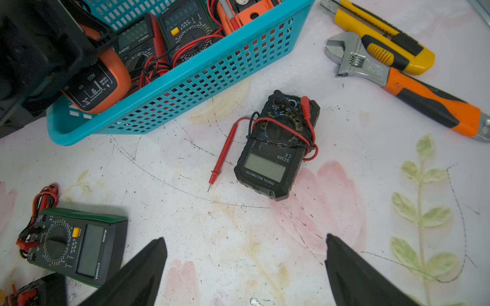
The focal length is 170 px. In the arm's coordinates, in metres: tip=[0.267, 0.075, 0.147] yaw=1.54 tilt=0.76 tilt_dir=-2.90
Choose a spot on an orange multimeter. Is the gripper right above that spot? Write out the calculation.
Orange multimeter: at (101, 79)
Where the gripper would land: (269, 220)
Offset right in the image ≈ -0.179 m
Offset up in the image ≈ 0.148 m
Image right, in the arm's axes = (cos(yaw), sin(yaw)) = (cos(1.54), sin(1.54)) = (0.031, 1.000)
Image up, in the arm's axes = (-sin(yaw), cos(yaw)) = (-1.000, 0.031)
Move = offset right × image right + offset up × image up = -0.179 × (0.031, 1.000) + 0.148 × (-1.000, 0.031) = (-0.154, -0.174) m
New position = tip + move = (0.267, 0.075) + (-0.154, -0.174) = (0.113, -0.099) m
Distance to move = √((-0.154)² + (-0.174)²) = 0.232 m
Lined up (within 0.02 m)? 0.232 ≥ 0.02, so no
